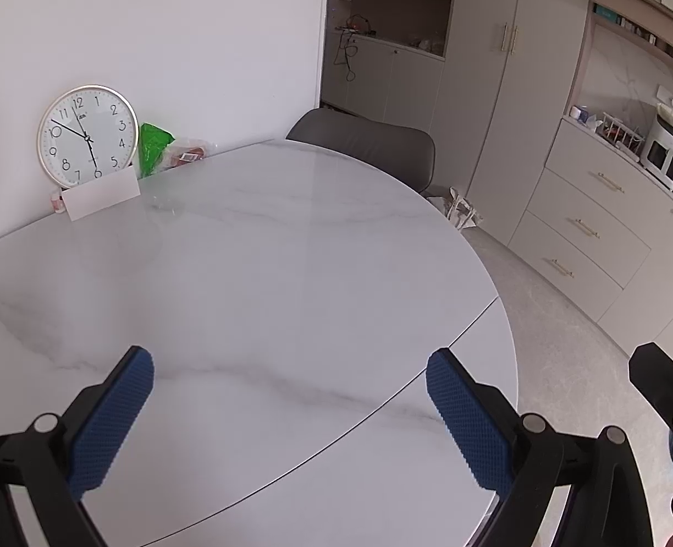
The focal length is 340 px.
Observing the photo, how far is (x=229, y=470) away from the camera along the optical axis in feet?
1.153

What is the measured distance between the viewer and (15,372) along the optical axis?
34.7cm

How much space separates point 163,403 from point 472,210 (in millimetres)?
2037

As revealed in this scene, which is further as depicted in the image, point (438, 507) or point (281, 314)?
point (281, 314)

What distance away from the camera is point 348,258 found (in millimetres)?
651

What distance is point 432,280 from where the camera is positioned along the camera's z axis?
2.098 feet

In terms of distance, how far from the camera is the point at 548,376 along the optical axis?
4.528 feet

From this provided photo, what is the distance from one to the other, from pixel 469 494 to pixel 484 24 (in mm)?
2057

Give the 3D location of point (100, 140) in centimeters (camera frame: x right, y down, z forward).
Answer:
(-53.6, -31.1, 59.9)

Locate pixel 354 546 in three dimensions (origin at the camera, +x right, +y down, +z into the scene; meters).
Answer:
(0.036, 0.323, 0.306)

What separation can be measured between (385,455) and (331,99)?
8.981ft

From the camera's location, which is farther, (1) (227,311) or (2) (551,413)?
(2) (551,413)

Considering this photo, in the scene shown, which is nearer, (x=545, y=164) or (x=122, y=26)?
(x=122, y=26)

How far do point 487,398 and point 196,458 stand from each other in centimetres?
39.6

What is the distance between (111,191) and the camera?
651 mm

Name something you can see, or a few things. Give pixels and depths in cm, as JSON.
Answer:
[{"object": "green wrapper", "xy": [154, 146], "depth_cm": 71.5}, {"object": "wall clock", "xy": [88, 137], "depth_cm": 57.7}, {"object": "round white marble table", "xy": [241, 289], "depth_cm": 55.9}, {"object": "white card", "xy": [103, 195], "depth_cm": 64.1}, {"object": "grey chair", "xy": [367, 146], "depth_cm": 98.7}]

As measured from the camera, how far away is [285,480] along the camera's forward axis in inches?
14.06

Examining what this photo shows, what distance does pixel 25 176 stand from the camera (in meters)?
0.519
